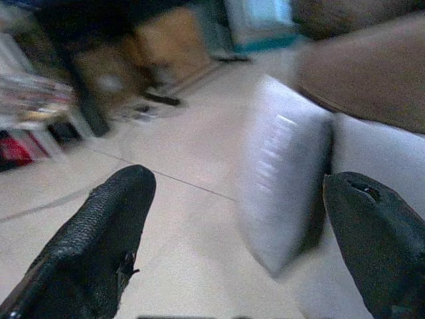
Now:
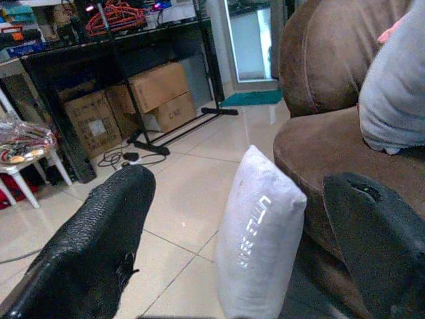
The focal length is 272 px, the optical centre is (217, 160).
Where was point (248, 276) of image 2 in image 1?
[268, 200]
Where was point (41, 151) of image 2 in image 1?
[56, 105]
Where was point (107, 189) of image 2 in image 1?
on the gripper
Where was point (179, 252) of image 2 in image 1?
[198, 193]
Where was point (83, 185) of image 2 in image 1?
[100, 139]
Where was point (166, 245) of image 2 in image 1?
[185, 187]
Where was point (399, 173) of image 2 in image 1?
out of view
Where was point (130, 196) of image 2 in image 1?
on the gripper
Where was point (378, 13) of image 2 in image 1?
out of view
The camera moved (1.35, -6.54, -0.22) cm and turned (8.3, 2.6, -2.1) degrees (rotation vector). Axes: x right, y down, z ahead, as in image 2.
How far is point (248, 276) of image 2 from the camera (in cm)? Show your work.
Match in image 1: (268, 200)
Lens distortion: small
Corrected for the turn = (268, 200) rotated by (-8.3, -2.6, 2.1) degrees = (255, 243)
Disparity in y = 243 - 276 = -33 px
Pixels from centre = 243 - 160 = 83 px
Depth = (focal length * move down - pixels from centre * move ahead) / disparity = (272 * (-6.54) - 83 * (-0.22)) / (-33) = (-1778.88 - (-18.26)) / (-33) = -1760.62 / (-33) = 53.4 cm
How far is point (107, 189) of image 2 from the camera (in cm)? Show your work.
Match in image 1: it moves with the camera, so can't triangulate
Depth by eye: about 7.5 cm
